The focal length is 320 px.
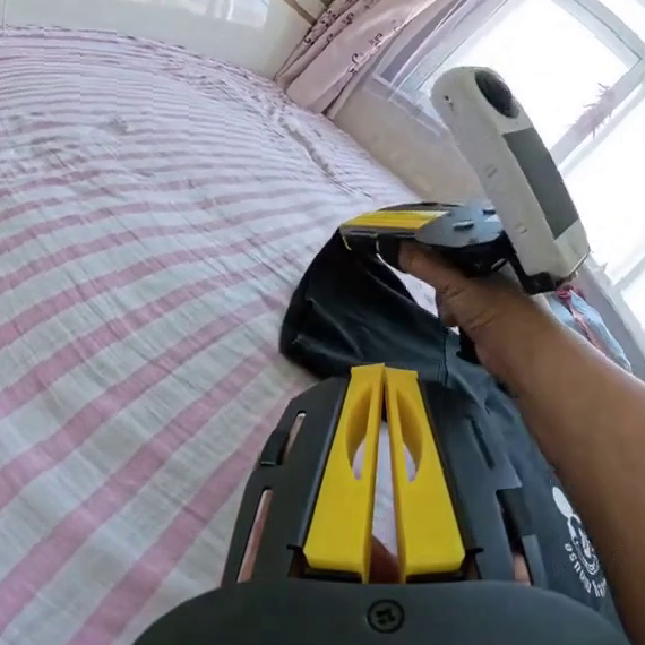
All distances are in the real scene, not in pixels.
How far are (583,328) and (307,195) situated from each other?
127.4 cm

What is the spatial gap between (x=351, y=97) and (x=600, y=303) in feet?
6.045

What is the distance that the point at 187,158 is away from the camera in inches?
14.92

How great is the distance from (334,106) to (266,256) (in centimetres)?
172.2

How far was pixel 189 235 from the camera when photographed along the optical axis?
0.278 meters

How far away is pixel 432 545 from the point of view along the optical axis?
0.176 ft

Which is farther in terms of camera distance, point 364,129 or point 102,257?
point 364,129

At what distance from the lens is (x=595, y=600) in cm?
17.6

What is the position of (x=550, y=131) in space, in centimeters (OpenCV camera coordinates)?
(127.0, -120.1, 140.8)

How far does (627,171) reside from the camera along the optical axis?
50.80 inches

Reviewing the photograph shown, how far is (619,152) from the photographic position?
128.0cm

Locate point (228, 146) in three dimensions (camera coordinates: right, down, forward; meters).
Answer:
(-0.165, -0.296, 0.494)

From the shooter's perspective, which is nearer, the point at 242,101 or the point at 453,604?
the point at 453,604

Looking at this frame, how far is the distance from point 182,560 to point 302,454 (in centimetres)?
9.4

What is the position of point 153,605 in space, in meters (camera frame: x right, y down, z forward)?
(-0.077, 0.111, 0.089)

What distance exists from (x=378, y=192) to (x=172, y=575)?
0.996 metres

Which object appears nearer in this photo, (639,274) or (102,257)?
(102,257)

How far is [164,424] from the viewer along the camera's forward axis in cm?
15.4

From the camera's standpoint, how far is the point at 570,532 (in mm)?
250

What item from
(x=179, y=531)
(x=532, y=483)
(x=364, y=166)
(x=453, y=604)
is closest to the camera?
(x=453, y=604)

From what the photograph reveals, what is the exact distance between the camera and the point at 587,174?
4.663ft

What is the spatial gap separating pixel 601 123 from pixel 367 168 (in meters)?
1.617

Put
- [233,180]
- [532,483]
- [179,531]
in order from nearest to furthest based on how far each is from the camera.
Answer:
[179,531] < [532,483] < [233,180]
